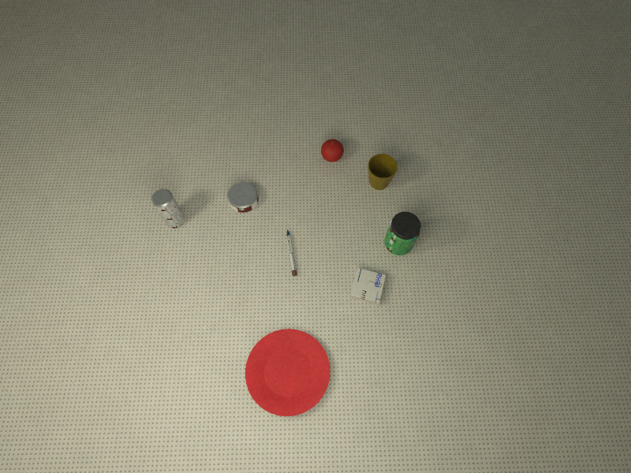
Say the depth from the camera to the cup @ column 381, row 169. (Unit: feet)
Close to 4.5 feet.
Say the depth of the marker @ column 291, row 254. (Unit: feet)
Close to 4.1 feet.
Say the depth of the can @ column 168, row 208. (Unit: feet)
Close to 3.9 feet.
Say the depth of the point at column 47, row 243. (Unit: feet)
Close to 4.2 feet.
